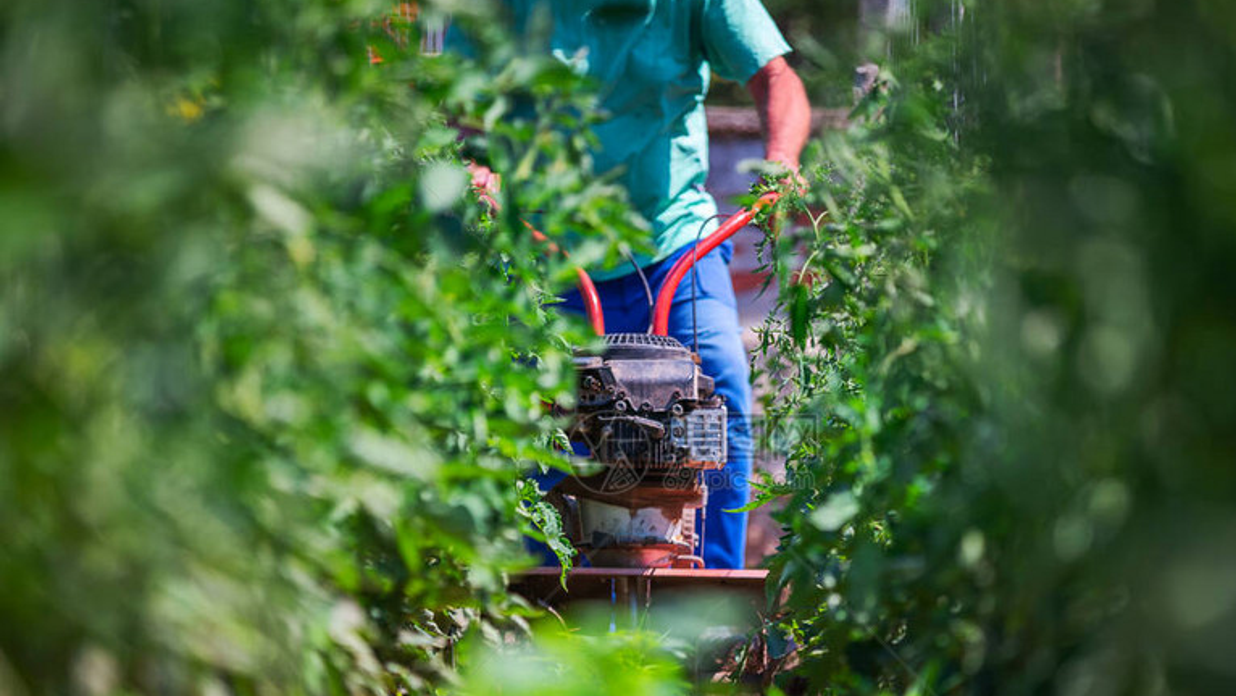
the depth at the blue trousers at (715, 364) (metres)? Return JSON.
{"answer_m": 4.18}
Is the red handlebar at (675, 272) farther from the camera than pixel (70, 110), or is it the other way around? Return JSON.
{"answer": "red handlebar at (675, 272)"}
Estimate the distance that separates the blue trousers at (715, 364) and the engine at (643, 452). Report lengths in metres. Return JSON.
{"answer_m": 0.43}
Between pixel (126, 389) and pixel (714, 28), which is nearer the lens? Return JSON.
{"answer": "pixel (126, 389)"}
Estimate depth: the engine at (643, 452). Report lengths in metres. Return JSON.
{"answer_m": 3.82}
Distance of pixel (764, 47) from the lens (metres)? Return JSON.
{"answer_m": 4.35}
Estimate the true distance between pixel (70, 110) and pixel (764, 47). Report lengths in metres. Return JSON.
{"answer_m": 2.31}
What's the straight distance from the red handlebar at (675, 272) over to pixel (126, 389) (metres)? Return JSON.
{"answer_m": 1.90}
